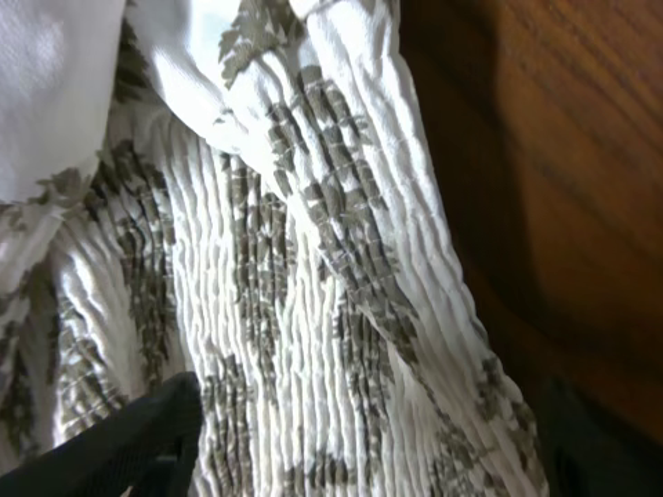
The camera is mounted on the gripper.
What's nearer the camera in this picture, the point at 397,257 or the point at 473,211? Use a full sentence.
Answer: Of the point at 473,211 and the point at 397,257, the one nearer the lens is the point at 397,257.
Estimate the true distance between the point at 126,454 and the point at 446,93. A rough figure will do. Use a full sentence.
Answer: The distance of the point at 126,454 from the point at 446,93 is about 12 cm.
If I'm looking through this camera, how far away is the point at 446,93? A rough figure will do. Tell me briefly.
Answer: The point at 446,93 sits 13 cm from the camera.
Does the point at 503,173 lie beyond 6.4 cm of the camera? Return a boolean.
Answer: true
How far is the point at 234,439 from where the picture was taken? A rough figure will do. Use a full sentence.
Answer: In camera coordinates, the point at 234,439 has a depth of 14 cm.
